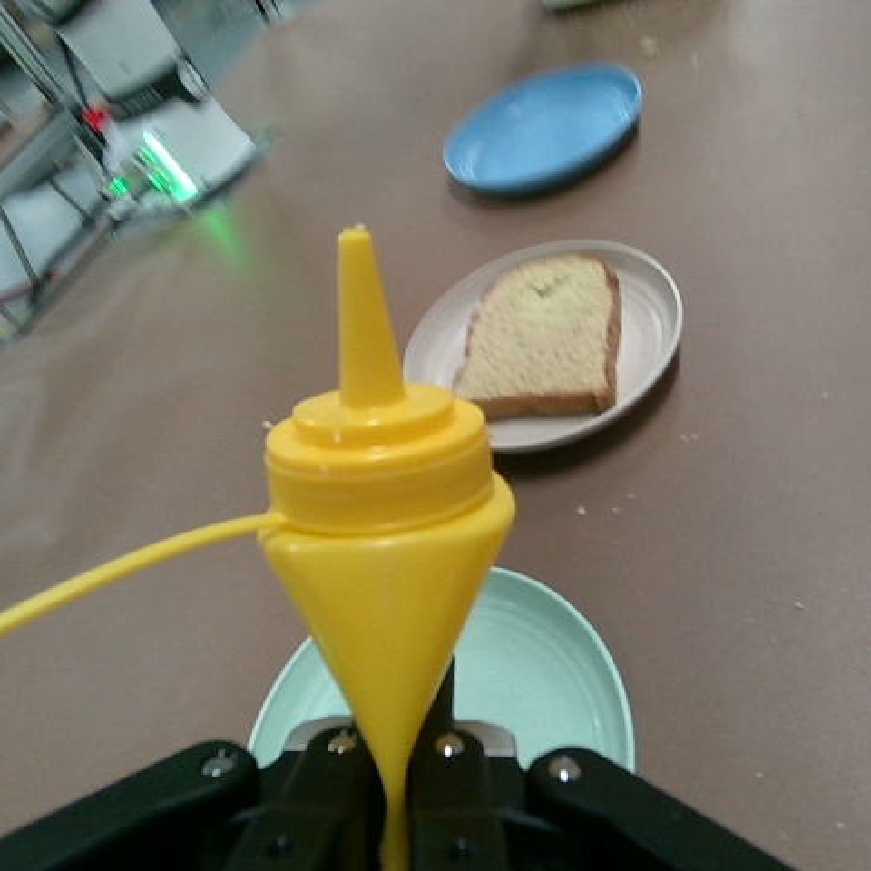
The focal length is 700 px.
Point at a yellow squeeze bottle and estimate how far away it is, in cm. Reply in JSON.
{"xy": [392, 512], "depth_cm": 10.8}
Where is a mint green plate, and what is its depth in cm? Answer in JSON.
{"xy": [538, 675], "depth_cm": 35.2}
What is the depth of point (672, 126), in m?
0.646
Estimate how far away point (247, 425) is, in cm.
58.5
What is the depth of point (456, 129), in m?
0.804
